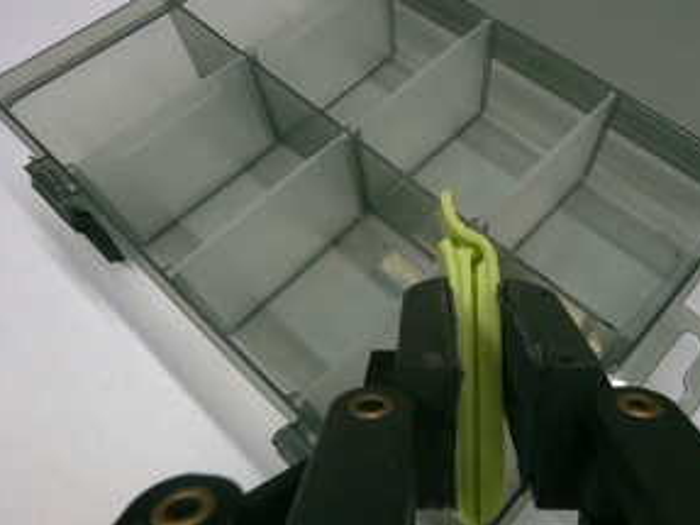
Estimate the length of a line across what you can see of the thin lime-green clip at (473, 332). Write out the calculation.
True size ≈ 4.8 cm
Edge pixels: (467, 226), (486, 524)
Size in the image = √((486 − 467)² + (524 − 226)²) = 299 px
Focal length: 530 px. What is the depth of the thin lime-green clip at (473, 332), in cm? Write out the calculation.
Distance from the camera = focal length × true size / size in the image = 530 × 4.8 / 299 = 8.5 cm
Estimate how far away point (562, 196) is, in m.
0.185
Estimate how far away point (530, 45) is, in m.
0.167
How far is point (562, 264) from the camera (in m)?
0.178
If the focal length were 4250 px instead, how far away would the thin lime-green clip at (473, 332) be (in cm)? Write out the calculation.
Distance from the camera = focal length × true size / size in the image = 4250 × 4.8 / 299 = 68.2 cm
